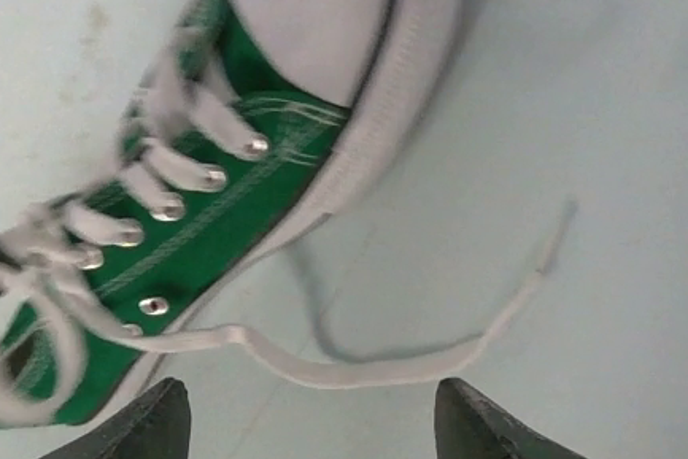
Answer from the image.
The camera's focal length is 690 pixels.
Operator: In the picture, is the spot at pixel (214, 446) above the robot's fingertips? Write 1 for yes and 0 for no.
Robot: 0
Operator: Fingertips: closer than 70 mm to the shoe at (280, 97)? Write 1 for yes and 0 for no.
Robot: 0
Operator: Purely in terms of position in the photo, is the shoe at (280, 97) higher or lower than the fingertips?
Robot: higher
